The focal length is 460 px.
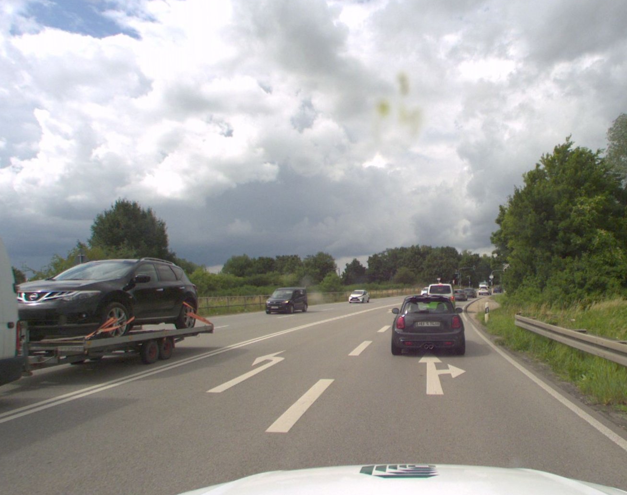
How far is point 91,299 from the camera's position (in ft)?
31.1

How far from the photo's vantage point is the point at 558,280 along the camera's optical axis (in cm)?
2315

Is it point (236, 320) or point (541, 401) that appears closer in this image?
point (541, 401)

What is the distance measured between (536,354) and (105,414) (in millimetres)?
8337

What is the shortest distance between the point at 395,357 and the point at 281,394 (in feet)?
13.6

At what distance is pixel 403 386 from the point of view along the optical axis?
7.09 meters

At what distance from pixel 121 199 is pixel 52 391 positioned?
5706cm

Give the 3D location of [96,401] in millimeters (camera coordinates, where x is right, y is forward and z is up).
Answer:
(-2966, 6974, -2159)

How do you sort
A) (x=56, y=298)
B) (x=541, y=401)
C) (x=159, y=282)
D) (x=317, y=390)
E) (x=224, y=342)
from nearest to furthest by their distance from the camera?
1. (x=541, y=401)
2. (x=317, y=390)
3. (x=56, y=298)
4. (x=159, y=282)
5. (x=224, y=342)

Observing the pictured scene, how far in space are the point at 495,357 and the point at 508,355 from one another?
36 centimetres

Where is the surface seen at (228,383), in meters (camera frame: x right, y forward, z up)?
(-1.35, 7.86, -2.25)

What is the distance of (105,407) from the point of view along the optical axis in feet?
21.5

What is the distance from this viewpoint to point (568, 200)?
78.5ft

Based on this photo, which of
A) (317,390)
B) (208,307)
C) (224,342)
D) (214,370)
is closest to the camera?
(317,390)

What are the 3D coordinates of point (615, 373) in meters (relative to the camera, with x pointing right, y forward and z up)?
(4.30, 5.87, -1.76)

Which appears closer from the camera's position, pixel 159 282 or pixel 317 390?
pixel 317 390

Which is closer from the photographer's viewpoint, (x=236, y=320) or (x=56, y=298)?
(x=56, y=298)

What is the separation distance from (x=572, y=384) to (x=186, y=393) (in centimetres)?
601

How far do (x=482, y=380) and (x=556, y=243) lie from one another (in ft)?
69.6

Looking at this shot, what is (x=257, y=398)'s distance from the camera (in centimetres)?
662

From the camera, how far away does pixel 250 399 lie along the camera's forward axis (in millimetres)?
6715

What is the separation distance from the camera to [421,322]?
32.6 feet

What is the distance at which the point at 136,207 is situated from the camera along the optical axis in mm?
62394
